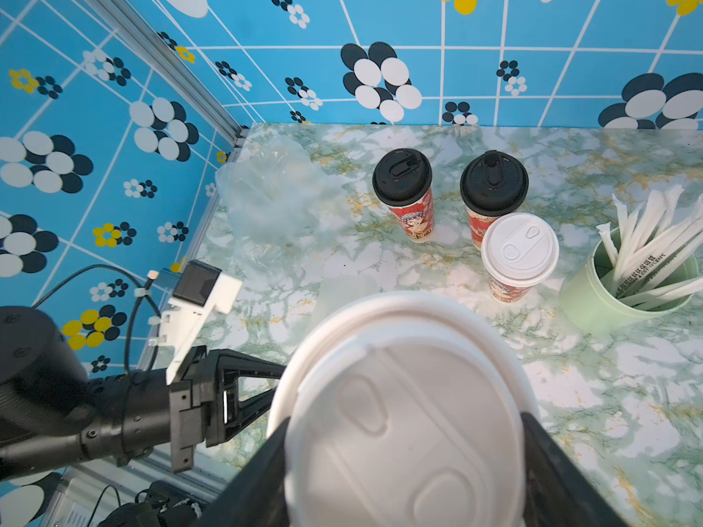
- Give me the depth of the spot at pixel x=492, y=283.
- 41.7 centimeters.
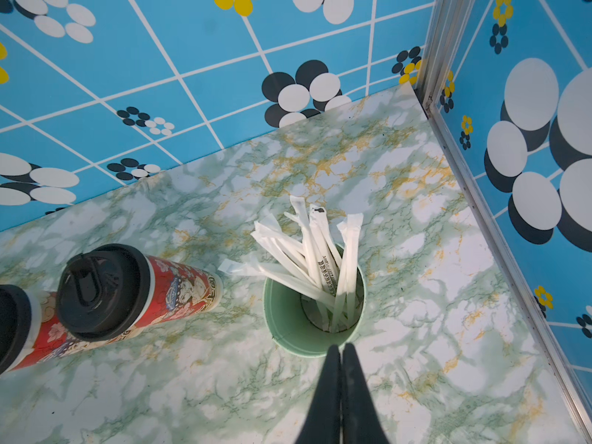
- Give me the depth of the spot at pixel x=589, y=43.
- 18.4 centimeters.
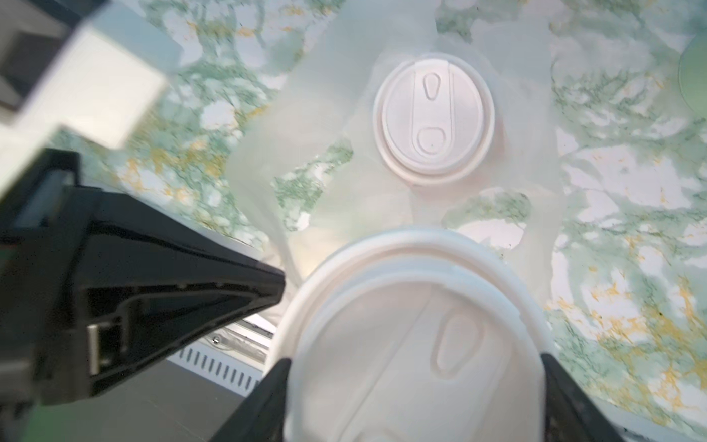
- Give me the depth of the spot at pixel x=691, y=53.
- 30.7 centimeters.
